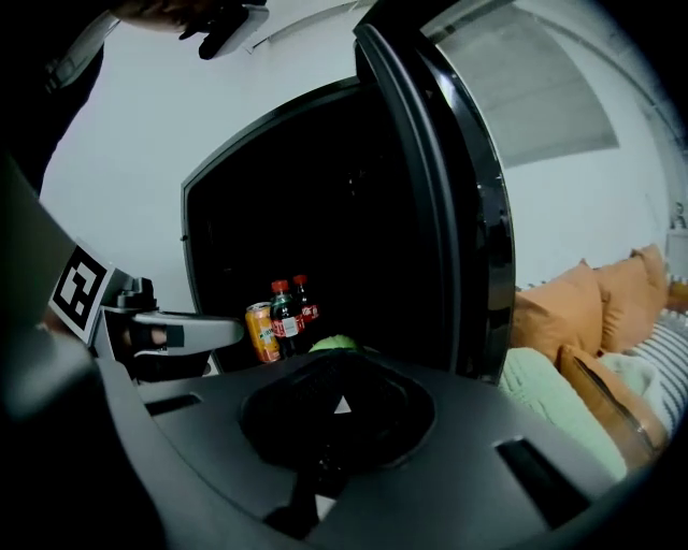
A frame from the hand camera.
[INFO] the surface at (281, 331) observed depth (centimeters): 26
